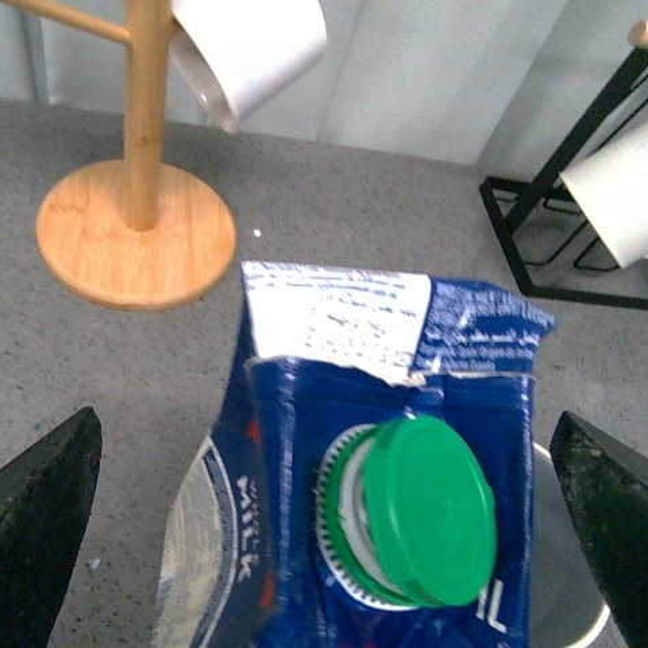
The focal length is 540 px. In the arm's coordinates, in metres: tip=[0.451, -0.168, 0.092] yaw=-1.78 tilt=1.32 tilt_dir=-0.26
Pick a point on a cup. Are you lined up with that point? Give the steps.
Cup: at (637, 189)
Where the gripper would land, going straight down: (326, 430)
Gap right in the picture: about 0.236 m
Gap up in the picture: about 0.247 m
Picture right, in the arm's axes = (cos(yaw), sin(yaw)) = (cos(-1.78), sin(-1.78)) = (-0.208, -0.978)
Picture up, in the arm's axes = (-sin(yaw), cos(yaw)) = (0.978, -0.208)
Move = gap right * picture right + gap up * picture up = 0.236 * (-0.208, -0.978) + 0.247 * (0.978, -0.208) = (0.192, -0.282) m
Target = tip + move = (0.451, -0.168) + (0.192, -0.282) = (0.643, -0.450) m
Distance to move = sqrt(0.192^2 + (-0.282)^2) = 0.341 m
Lined up (within 0.02 m)? 0.341 >= 0.02, so no
